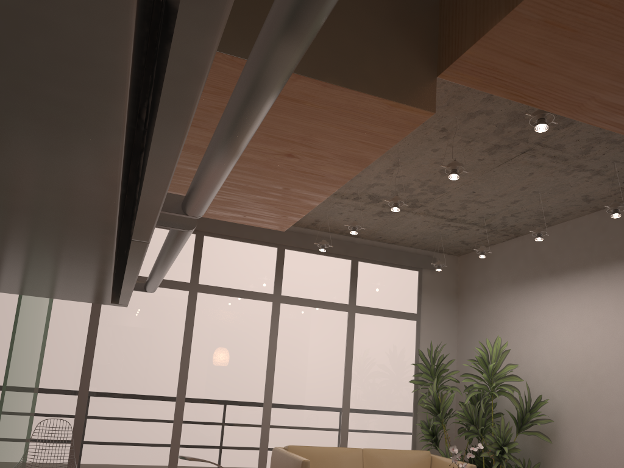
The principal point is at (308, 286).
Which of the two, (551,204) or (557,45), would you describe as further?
(551,204)

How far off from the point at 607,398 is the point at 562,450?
2.56ft

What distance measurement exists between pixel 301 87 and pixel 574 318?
4540 millimetres

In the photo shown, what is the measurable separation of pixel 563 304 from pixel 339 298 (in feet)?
8.54

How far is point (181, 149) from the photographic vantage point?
12.6 inches

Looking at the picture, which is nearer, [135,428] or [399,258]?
[135,428]

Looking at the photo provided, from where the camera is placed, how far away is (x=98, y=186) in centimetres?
39

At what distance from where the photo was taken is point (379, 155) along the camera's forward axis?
2.82 meters

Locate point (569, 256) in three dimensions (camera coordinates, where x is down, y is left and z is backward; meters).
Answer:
(-0.32, -2.81, -5.79)

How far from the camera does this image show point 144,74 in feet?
3.77

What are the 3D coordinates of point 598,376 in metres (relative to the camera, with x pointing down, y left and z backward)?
(0.88, -2.83, -5.25)

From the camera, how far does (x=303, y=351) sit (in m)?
6.64

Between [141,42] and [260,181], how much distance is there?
296cm

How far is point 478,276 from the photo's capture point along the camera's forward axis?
7213 millimetres

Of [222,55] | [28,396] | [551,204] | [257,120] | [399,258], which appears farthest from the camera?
[399,258]

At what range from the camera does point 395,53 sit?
7.64ft

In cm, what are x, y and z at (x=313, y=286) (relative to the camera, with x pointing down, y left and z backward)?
(0, -7, -682)

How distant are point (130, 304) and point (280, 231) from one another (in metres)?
2.00

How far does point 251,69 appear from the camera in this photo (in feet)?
0.94

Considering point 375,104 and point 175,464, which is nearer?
point 375,104

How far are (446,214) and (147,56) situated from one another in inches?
203

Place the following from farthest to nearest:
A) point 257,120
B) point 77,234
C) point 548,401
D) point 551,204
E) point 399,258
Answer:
1. point 399,258
2. point 548,401
3. point 551,204
4. point 77,234
5. point 257,120

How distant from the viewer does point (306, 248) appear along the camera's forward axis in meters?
6.85
